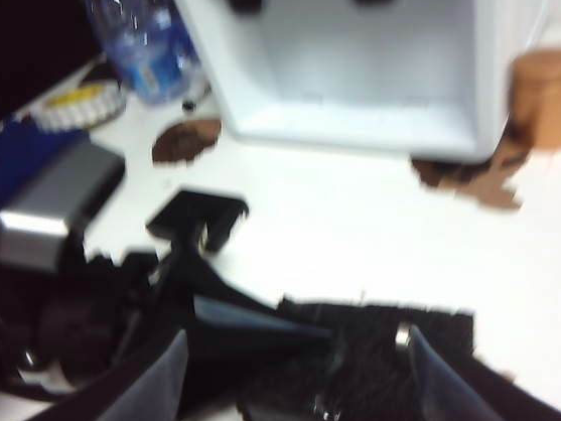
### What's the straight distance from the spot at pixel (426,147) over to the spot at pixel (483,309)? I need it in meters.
Looks like 0.145 m.

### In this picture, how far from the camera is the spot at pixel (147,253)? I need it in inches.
Its depth is about 9.4 in.

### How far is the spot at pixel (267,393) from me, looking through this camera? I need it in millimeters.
Roughly 218 mm from the viewpoint.

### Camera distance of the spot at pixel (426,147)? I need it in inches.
That's 14.0 in.

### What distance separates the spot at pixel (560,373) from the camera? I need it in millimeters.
The depth is 219 mm.

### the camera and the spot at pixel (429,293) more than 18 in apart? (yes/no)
no

